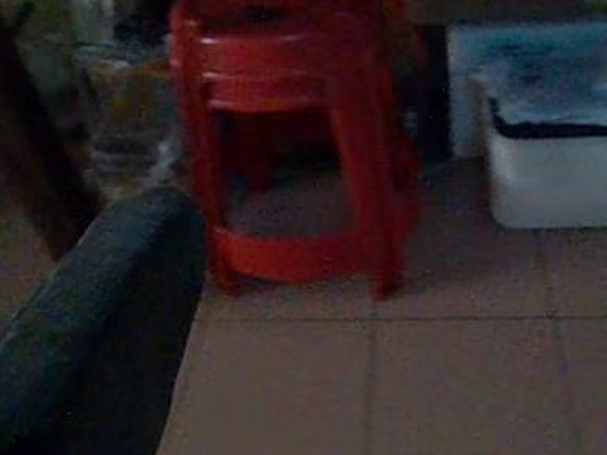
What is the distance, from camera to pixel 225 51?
78.9 cm

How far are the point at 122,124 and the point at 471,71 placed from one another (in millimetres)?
598

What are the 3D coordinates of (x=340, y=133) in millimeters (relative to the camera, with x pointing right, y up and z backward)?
(50, 124, -840)

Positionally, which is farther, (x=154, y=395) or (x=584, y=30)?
(x=584, y=30)

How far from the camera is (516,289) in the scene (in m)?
0.990

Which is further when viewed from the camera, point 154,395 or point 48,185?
point 48,185

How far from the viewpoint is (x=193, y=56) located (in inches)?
32.17

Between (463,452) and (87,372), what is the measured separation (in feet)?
2.748

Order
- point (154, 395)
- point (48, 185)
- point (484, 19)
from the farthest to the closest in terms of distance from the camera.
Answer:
point (484, 19) → point (48, 185) → point (154, 395)

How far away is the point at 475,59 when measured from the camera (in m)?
1.074

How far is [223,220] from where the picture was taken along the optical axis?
97.8cm

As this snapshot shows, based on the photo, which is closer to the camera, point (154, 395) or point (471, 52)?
point (154, 395)

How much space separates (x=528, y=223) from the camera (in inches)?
41.89

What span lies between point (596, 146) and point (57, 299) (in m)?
0.971

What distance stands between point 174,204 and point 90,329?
30 millimetres

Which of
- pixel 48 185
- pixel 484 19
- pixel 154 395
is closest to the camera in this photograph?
pixel 154 395

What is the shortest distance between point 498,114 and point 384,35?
212mm

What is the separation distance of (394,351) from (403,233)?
0.591 ft

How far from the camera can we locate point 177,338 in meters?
0.092

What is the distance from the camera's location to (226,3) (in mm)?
847

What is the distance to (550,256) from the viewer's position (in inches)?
40.45

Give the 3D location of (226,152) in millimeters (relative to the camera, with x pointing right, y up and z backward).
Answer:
(-133, 134, -1155)

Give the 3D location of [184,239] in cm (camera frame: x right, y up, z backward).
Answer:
(-1.7, -0.2, -9.4)
